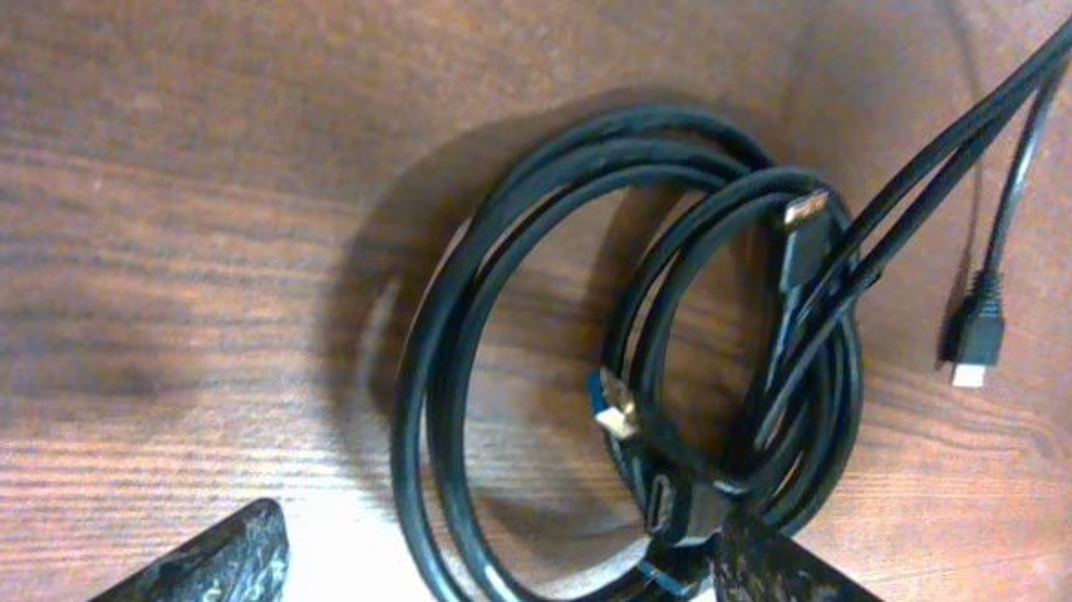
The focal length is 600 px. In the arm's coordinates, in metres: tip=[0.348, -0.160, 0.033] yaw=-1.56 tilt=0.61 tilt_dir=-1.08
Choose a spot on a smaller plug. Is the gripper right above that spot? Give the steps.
Smaller plug: pixel (974, 341)
Going straight down, the gripper lands at: (428, 466)
Offset right in the image ≈ 0.269 m
Offset up in the image ≈ -0.002 m
Image right, in the arm's axes = (cos(yaw), sin(yaw)) = (cos(-1.56), sin(-1.56)) = (0.011, -1.000)
Image up, in the arm's axes = (-sin(yaw), cos(yaw)) = (1.000, 0.011)
Move = offset right * image right + offset up * image up = 0.269 * (0.011, -1.000) + (-0.002) * (1.000, 0.011) = (0.001, -0.269) m
New position = tip + move = (0.348, -0.160) + (0.001, -0.269) = (0.349, -0.429) m
Distance to move = sqrt(0.001^2 + (-0.269)^2) = 0.269 m
Lined up (within 0.02 m)? 0.269 >= 0.02, so no
